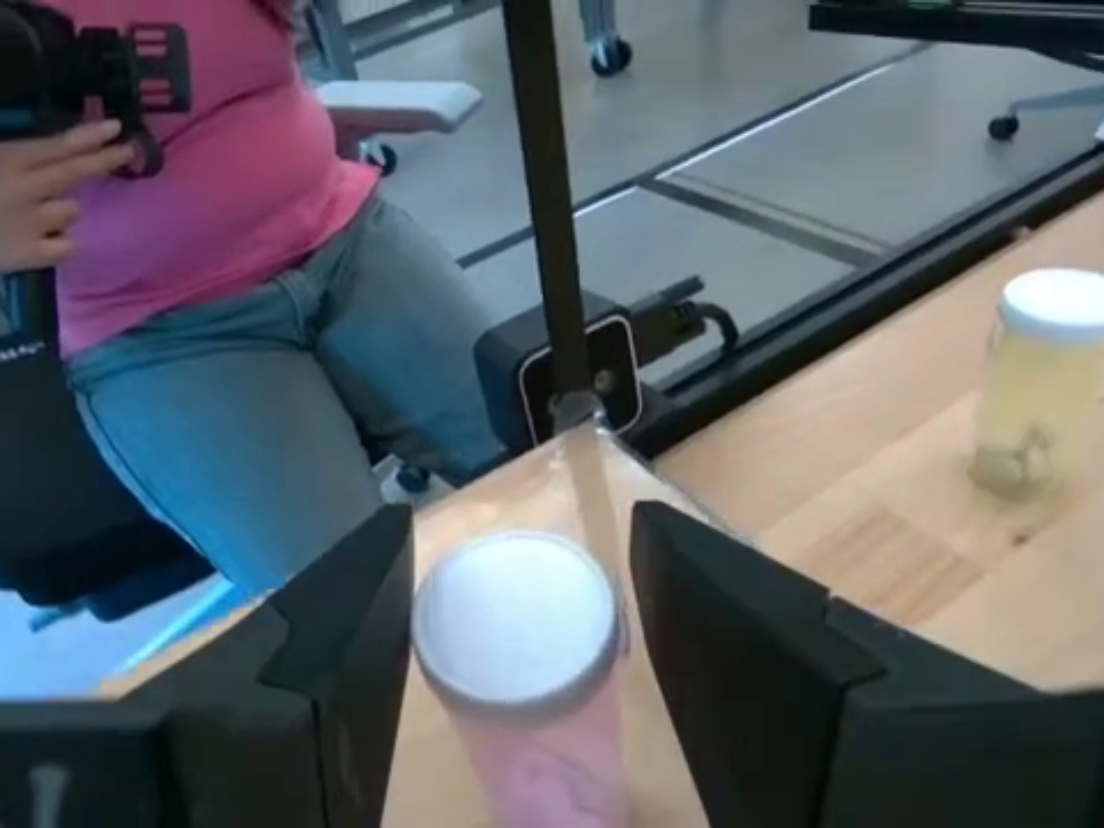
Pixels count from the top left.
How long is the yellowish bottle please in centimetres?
6.6
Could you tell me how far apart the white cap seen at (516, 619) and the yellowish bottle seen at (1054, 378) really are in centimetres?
17.4
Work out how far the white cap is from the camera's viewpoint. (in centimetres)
9.8
